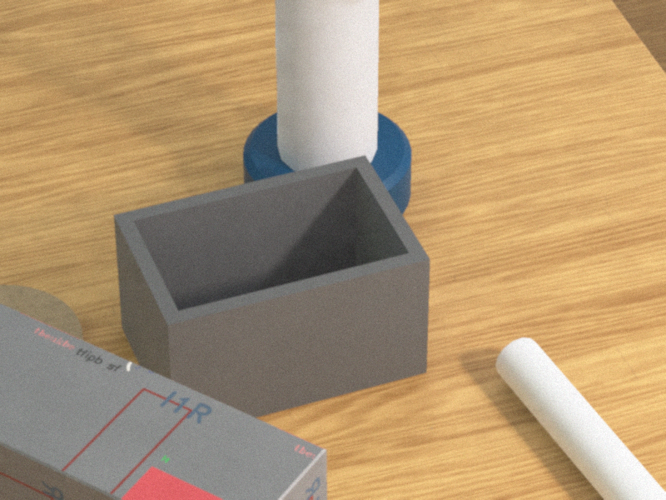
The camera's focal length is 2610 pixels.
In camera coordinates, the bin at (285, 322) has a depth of 1.30 m.
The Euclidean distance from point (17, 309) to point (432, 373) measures 0.23 m.
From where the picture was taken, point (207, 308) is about 1.28 m away.
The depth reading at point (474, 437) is 1.32 m.
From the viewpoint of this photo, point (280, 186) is 1.35 m away.
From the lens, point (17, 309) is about 1.39 m away.
